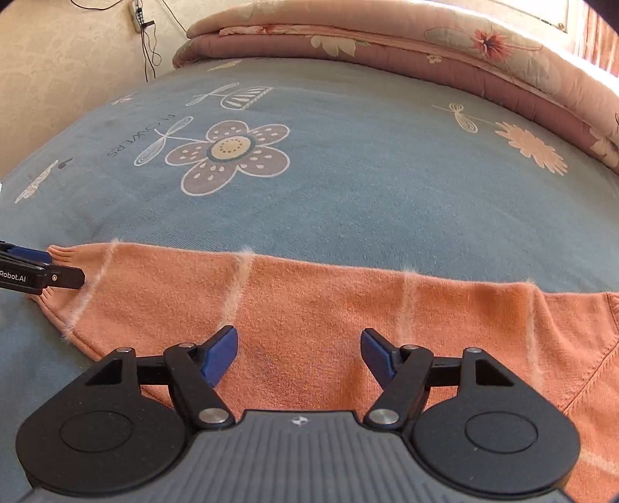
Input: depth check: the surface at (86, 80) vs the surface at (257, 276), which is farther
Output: the surface at (86, 80)
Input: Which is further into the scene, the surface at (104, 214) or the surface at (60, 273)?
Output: the surface at (104, 214)
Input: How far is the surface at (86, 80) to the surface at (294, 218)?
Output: 149.3 cm
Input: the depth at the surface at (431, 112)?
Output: 38.1 cm
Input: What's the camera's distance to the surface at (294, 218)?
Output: 24.4 cm
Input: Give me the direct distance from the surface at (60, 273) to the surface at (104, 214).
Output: 12.5 cm
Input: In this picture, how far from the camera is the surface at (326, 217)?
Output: 24.2 cm
